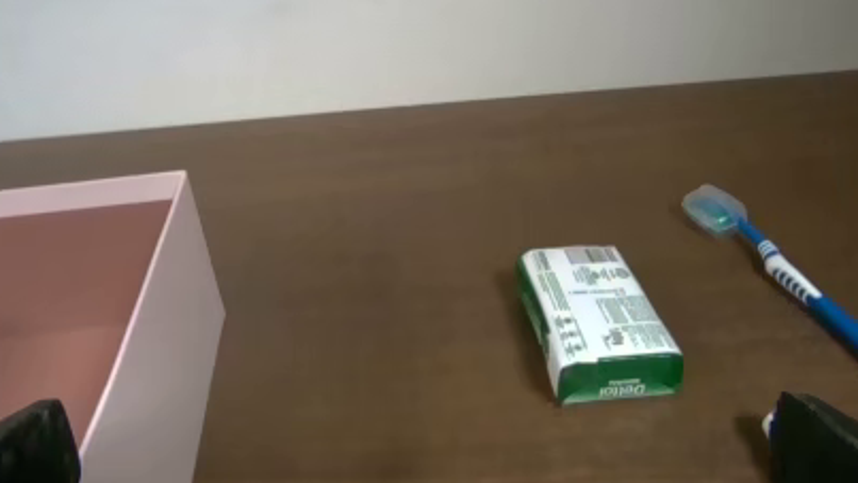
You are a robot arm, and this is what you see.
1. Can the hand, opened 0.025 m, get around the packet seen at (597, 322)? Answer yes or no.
No
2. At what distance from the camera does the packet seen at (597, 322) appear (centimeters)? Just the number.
31.9
